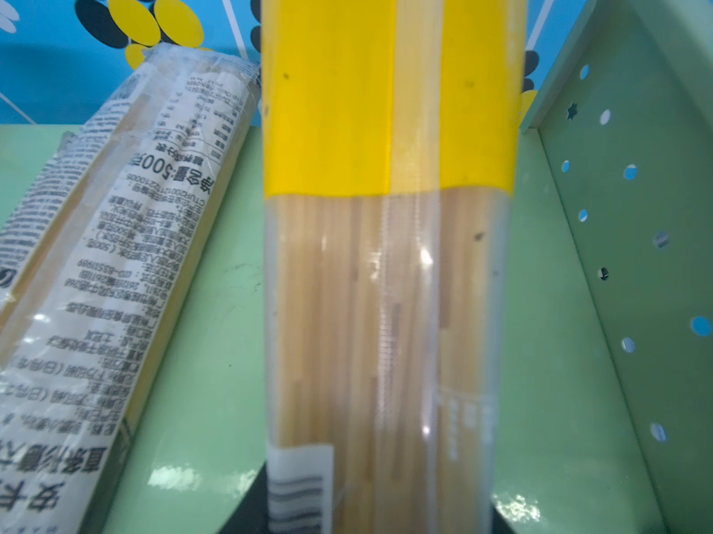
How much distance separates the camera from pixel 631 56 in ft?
0.382

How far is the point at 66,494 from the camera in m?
0.097

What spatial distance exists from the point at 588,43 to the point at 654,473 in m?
0.174

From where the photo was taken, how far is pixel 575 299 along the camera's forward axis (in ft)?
0.459

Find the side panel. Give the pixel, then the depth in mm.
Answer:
(649, 286), 113 mm

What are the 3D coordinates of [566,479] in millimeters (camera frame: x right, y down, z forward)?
(79, 75, 113)

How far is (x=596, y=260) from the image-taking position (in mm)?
138

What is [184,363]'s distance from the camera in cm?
13.1

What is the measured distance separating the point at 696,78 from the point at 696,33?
14 millimetres

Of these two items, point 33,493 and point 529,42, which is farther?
point 529,42

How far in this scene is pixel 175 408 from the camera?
12.4 centimetres

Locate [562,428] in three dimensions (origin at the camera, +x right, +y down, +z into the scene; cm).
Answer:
(8.2, 6.1, 12.0)

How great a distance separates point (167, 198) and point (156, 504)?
0.114m

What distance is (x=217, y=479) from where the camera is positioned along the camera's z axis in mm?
115

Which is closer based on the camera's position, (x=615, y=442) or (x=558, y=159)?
(x=615, y=442)

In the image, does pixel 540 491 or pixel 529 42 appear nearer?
pixel 540 491

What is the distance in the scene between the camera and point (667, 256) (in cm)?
10.6

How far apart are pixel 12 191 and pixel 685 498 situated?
33.0 cm
